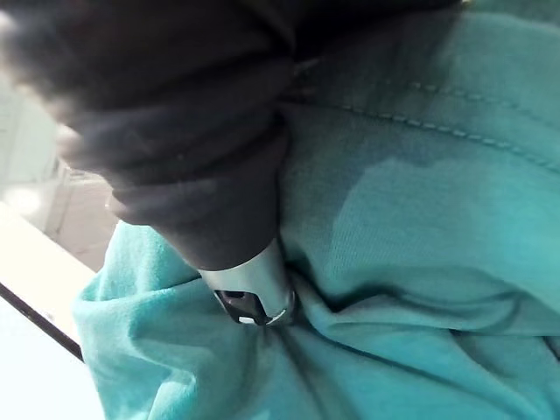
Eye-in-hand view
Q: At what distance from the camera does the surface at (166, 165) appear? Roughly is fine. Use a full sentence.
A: The distance from the camera to the surface at (166, 165) is 7 centimetres.
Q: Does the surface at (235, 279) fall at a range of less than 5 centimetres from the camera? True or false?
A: false
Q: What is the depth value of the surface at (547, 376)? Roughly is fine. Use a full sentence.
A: Looking through the camera, the surface at (547, 376) is about 8 centimetres away.
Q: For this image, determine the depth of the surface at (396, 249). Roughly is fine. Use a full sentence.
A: From the viewpoint of this photo, the surface at (396, 249) is 8 centimetres away.
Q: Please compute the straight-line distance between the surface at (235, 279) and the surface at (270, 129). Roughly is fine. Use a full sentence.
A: The surface at (235, 279) and the surface at (270, 129) sit about 5 centimetres from each other.
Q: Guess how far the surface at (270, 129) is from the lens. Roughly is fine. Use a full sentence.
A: In this image, the depth of the surface at (270, 129) is roughly 8 centimetres.
